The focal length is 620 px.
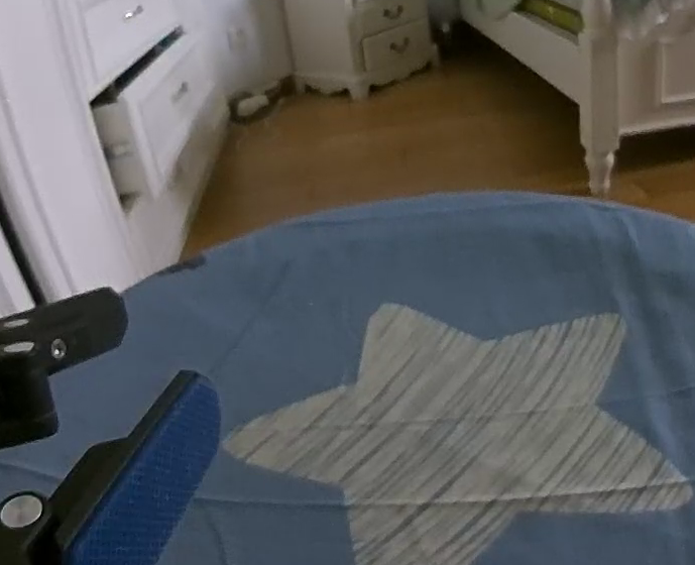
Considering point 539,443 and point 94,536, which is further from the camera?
point 539,443

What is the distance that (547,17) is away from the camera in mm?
1814

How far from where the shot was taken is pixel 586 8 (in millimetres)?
1353

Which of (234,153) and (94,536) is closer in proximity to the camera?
(94,536)

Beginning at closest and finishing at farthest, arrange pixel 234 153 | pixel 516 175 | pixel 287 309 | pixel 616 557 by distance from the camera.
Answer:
pixel 616 557 → pixel 287 309 → pixel 516 175 → pixel 234 153

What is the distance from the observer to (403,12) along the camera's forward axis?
2691 millimetres

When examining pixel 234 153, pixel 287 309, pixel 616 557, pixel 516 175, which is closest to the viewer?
pixel 616 557

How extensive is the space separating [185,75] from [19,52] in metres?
0.839

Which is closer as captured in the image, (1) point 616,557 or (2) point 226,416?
(1) point 616,557

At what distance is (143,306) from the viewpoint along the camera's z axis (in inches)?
17.81

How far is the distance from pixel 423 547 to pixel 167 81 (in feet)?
4.736

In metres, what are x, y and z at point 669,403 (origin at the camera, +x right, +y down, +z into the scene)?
(0.163, 0.067, 0.289)

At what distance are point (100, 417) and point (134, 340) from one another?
7.3 centimetres

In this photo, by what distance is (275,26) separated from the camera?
2.794m

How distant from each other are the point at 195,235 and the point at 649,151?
143.5 centimetres

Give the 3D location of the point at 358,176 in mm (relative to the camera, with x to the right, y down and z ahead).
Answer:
(34, -344, 2017)

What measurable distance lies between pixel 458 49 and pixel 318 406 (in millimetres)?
3034

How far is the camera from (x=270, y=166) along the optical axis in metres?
2.224

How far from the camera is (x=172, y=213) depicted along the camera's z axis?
170.0 centimetres

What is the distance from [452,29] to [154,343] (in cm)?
301.6

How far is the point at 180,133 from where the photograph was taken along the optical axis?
1.554 metres

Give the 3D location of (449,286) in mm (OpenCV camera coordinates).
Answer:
(67, 3, 413)

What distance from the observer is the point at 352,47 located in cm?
258.3
